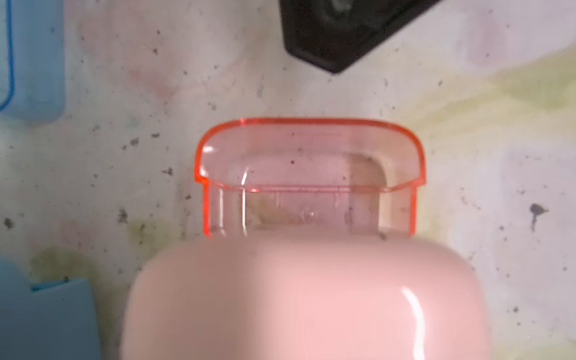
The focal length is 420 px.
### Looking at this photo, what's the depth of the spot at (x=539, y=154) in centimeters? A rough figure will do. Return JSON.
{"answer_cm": 13}

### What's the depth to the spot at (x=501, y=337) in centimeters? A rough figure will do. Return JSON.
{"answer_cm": 13}

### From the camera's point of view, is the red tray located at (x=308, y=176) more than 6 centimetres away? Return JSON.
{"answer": true}

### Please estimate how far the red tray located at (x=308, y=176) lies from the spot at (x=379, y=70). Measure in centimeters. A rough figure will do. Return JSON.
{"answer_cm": 4}

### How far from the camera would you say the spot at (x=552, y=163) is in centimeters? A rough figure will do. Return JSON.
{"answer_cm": 13}

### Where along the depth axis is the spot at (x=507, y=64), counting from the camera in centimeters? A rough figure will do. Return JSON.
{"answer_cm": 13}

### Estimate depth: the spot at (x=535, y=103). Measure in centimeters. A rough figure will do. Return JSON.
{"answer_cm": 13}

